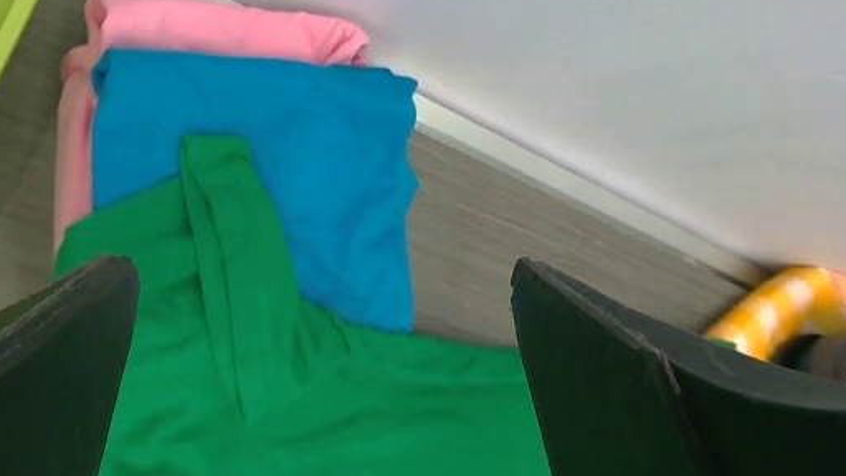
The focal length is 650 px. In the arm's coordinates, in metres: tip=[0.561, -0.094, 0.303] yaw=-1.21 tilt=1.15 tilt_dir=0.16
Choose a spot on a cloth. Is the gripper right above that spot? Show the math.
Cloth: pixel (294, 445)
Where the gripper would land: (163, 312)
Offset right in the image ~ 0.097 m
Offset up in the image ~ -0.078 m
Image right, in the arm's axes = (cos(yaw), sin(yaw)) = (cos(-1.21), sin(-1.21)) = (0.353, -0.936)
Image up, in the arm's axes = (-sin(yaw), cos(yaw)) = (0.936, 0.353)
Move = offset right * image right + offset up * image up = 0.097 * (0.353, -0.936) + (-0.078) * (0.936, 0.353) = (-0.039, -0.118) m
Target = tip + move = (0.561, -0.094) + (-0.039, -0.118) = (0.522, -0.212) m
Distance to move = sqrt((-0.039)**2 + (-0.118)**2) = 0.124 m
Lined up (within 0.02 m)? 0.124 >= 0.02, so no
